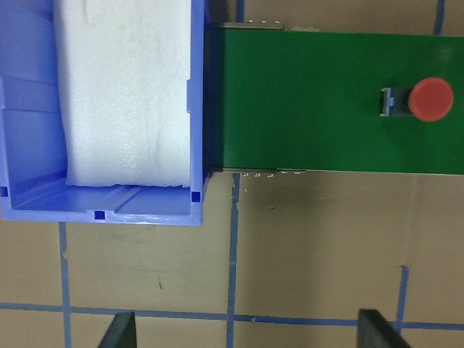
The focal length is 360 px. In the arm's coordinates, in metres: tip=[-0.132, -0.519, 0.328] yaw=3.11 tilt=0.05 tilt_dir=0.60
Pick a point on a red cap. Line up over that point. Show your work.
Red cap: at (431, 97)
Spot straight below the gripper: (235, 196)
Offset right in the picture ≈ 0.182 m
Offset up in the picture ≈ 0.112 m
Picture right, in the arm's axes = (cos(yaw), sin(yaw)) = (cos(3.11), sin(3.11)) = (-1.000, 0.032)
Picture up, in the arm's axes = (-sin(yaw), cos(yaw)) = (-0.032, -1.000)
Move = offset right · picture right + offset up · picture up = 0.182 · (-1.000, 0.032) + 0.112 · (-0.032, -1.000) = (-0.186, -0.106) m
New position = tip + move = (-0.132, -0.519) + (-0.186, -0.106) = (-0.318, -0.625) m
Length of the move = √((-0.186)² + (-0.106)²) = 0.214 m
Lined up before the move (within 0.02 m)? 0.214 ≥ 0.02, so no
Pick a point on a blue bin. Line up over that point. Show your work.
Blue bin: at (29, 139)
Spot straight below the gripper: (235, 196)
Offset right in the picture ≈ -0.220 m
Offset up in the picture ≈ 0.084 m
Picture right, in the arm's axes = (cos(yaw), sin(yaw)) = (cos(3.11), sin(3.11)) = (-1.000, 0.032)
Picture up, in the arm's axes = (-sin(yaw), cos(yaw)) = (-0.032, -1.000)
Move = offset right · picture right + offset up · picture up = -0.220 · (-1.000, 0.032) + 0.084 · (-0.032, -1.000) = (0.217, -0.091) m
New position = tip + move = (-0.132, -0.519) + (0.217, -0.091) = (0.085, -0.610) m
Length of the move = √(0.217² + (-0.091)²) = 0.235 m
Lined up before the move (within 0.02 m)? 0.235 ≥ 0.02, so no
